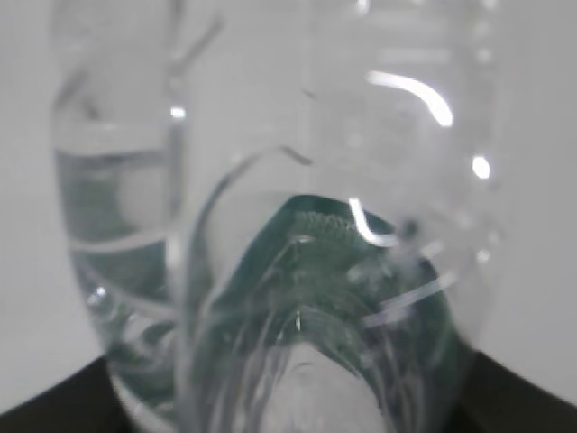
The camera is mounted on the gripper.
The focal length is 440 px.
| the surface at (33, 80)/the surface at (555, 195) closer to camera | the surface at (33, 80) |
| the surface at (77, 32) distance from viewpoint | 0.31 meters |
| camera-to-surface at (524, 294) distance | 0.31 meters |
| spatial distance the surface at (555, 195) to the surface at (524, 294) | 0.08 meters |
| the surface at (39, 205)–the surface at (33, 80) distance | 0.08 meters |
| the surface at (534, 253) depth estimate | 0.32 meters |
